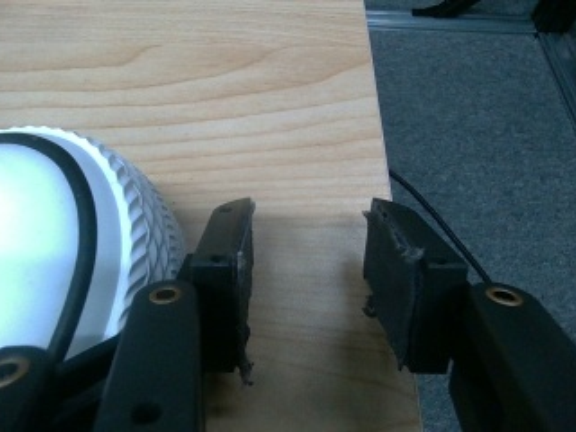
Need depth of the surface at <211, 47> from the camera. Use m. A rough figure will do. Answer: Approx. 0.16 metres.
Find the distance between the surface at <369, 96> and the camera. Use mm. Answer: Approx. 152 millimetres.
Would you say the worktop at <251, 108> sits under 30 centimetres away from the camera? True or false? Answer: True.
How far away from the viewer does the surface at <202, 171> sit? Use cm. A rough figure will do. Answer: Approx. 13 centimetres.
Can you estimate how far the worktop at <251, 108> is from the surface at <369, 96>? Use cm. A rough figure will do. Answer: Approx. 5 centimetres.
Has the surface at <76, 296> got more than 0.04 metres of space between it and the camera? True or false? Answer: True.
